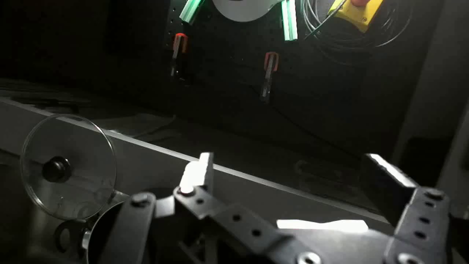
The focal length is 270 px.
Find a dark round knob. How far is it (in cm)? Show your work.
Location: (56, 168)
Edge pixels: (42, 169), (70, 169)
Apparent size = 70 - 42 = 28 px
Real size: about 5.5 cm
Distance = focal length * real size / apparent size = 270 * 5.5 / 28 = 53.0 cm
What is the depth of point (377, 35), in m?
0.52
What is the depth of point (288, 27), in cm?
53.3
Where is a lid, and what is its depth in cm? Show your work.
Location: (64, 188)
Edge pixels: (68, 114), (68, 219)
Apparent size = 219 - 114 = 105 px
Real size: about 25.1 cm
Distance = focal length * real size / apparent size = 270 * 25.1 / 105 = 64.5 cm
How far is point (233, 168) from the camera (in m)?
0.58
